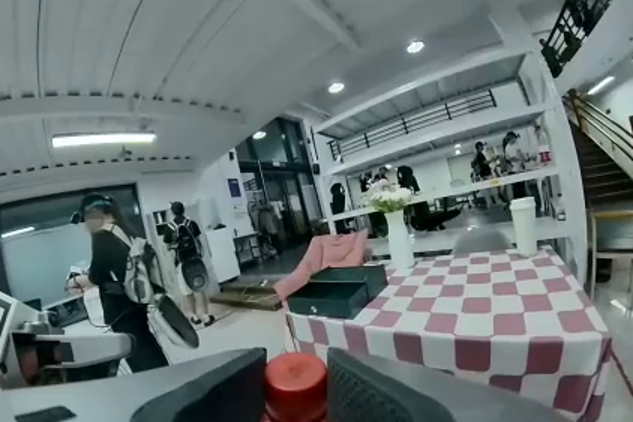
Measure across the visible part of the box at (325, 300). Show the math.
Real size ~ 25.3 cm
Edges: (287, 300), (368, 300)
Size in pixels = 368 - 287 = 81 px
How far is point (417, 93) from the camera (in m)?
1.606
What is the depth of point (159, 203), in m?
3.996
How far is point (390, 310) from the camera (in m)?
0.569
